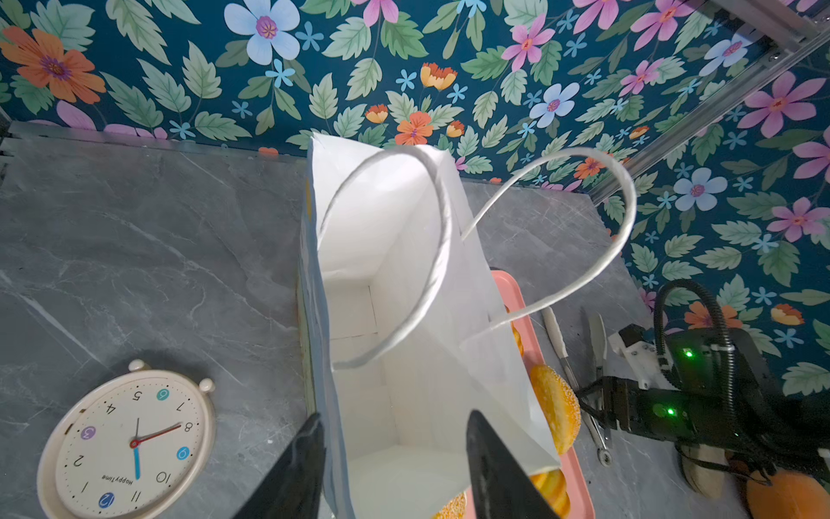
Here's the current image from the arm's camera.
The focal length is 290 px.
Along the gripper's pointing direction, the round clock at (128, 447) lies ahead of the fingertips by 11 centimetres.
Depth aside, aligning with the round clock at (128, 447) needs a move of 25 centimetres to the left and 18 centimetres down.
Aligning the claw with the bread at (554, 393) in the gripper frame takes 23 centimetres to the right and 26 centimetres down.
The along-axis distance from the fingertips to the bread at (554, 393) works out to 23 centimetres.
